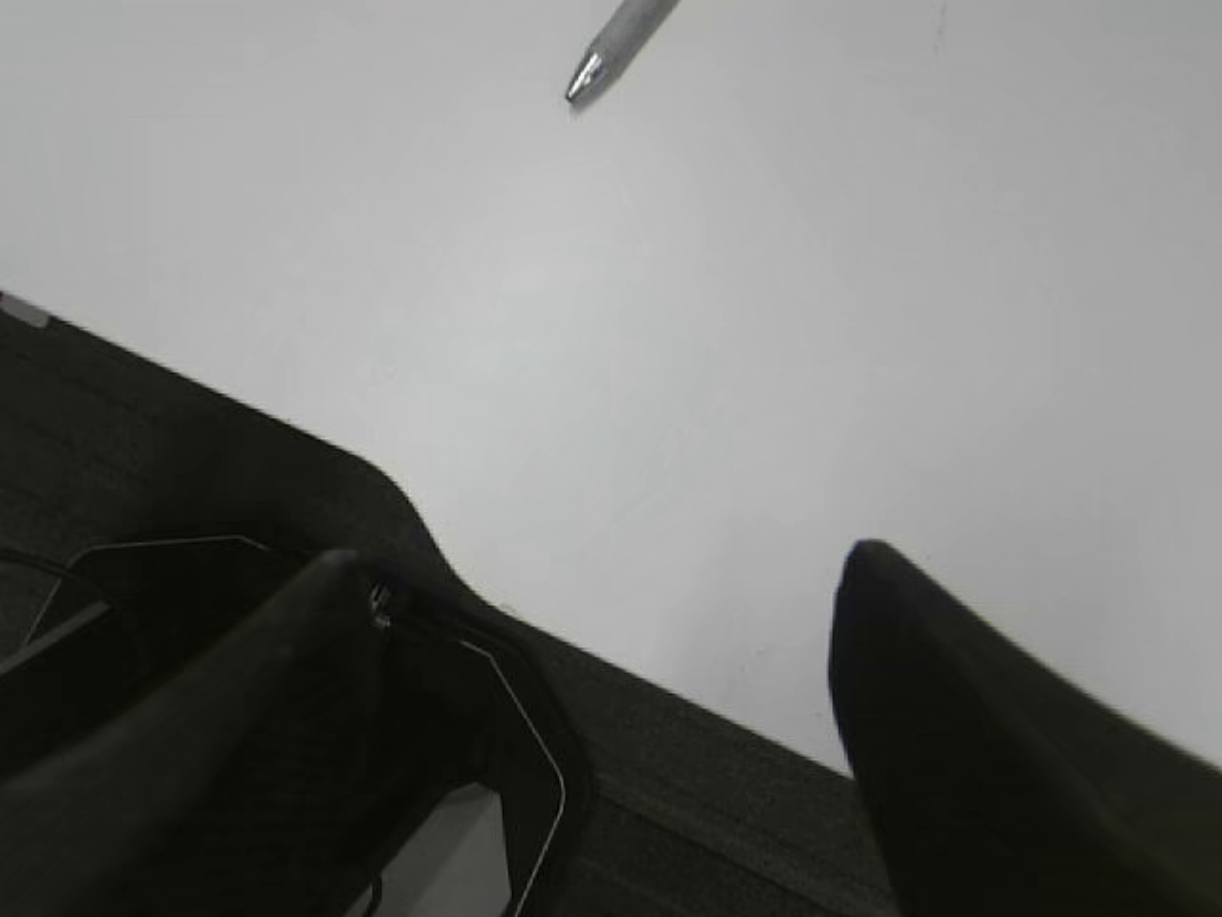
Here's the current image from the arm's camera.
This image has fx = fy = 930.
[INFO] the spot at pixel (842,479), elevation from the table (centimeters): 0.0
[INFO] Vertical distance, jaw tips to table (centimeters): 16.8
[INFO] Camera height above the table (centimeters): 29.1
